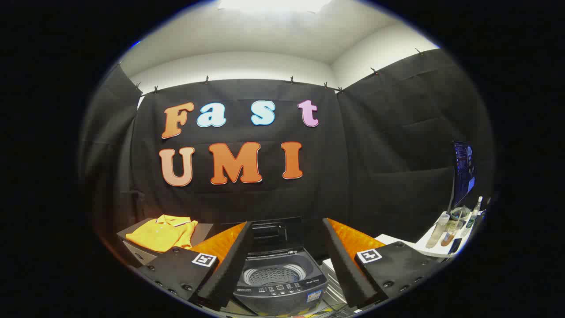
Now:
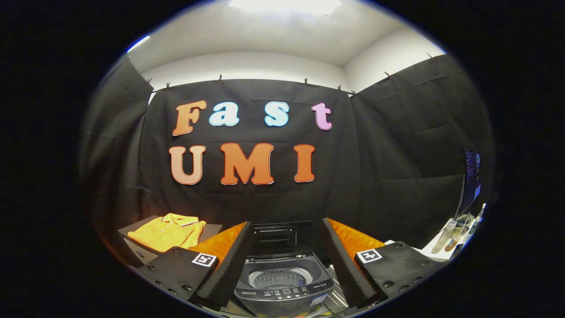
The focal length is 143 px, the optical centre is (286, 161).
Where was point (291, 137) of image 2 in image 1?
[278, 135]
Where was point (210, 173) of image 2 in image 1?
[200, 174]
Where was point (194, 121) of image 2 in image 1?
[182, 123]
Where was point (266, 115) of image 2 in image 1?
[253, 114]
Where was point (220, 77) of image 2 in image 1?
[207, 79]
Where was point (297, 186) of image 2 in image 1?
[286, 183]
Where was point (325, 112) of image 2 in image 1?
[311, 109]
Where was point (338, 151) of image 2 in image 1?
[325, 147]
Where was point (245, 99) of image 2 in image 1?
[231, 99]
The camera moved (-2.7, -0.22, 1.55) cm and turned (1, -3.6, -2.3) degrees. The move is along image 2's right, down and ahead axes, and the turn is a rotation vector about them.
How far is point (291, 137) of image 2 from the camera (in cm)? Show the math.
Same point in image 1: (278, 135)
Lens distortion: small
Without the rotation = (278, 135) rotated by (-1, 3.6, 2.3) degrees = (288, 137)
Parallax in x = 288 - 291 = -3 px, too small to triangulate
Estimated depth ≈ 108.4 cm
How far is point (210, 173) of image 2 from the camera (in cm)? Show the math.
Same point in image 1: (200, 174)
Lens distortion: too large to triangulate
Estimated depth ≈ 91.0 cm
